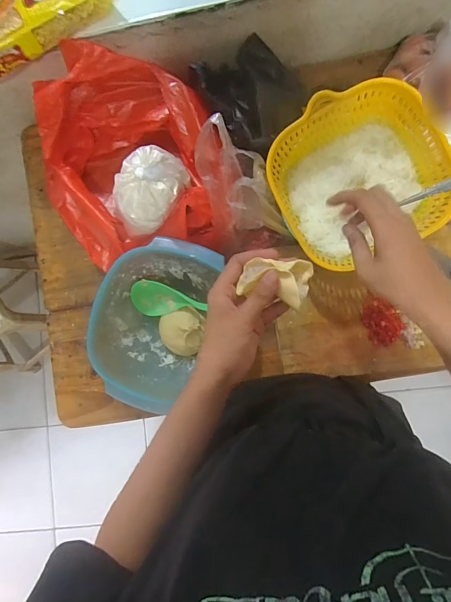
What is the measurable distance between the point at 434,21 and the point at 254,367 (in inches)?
25.53

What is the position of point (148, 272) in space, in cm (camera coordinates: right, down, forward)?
(-12.9, -4.7, 57.7)

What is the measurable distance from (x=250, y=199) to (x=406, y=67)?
0.373 meters

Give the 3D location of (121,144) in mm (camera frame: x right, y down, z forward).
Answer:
(-194, -290, 642)

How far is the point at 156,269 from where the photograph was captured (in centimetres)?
57.5

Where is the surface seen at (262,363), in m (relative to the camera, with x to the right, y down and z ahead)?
(0.064, 0.109, 0.603)

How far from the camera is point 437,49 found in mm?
545

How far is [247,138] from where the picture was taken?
543mm

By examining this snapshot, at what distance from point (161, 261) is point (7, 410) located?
1113 mm

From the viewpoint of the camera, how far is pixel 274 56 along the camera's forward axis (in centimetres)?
58.2

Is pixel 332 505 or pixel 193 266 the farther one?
pixel 193 266

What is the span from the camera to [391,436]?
350mm

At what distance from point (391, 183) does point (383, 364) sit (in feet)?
0.920

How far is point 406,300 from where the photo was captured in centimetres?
33.1

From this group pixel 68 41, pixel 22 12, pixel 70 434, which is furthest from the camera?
pixel 70 434

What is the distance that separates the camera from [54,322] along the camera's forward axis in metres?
0.634

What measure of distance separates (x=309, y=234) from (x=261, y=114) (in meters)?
0.195

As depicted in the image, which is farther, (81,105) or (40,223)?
(40,223)

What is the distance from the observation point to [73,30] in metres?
0.497

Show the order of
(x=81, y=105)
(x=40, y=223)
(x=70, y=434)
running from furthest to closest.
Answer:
(x=70, y=434) > (x=40, y=223) > (x=81, y=105)

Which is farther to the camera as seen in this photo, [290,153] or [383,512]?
[290,153]

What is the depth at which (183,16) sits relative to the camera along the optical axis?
50.9 cm

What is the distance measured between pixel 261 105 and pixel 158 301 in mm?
347
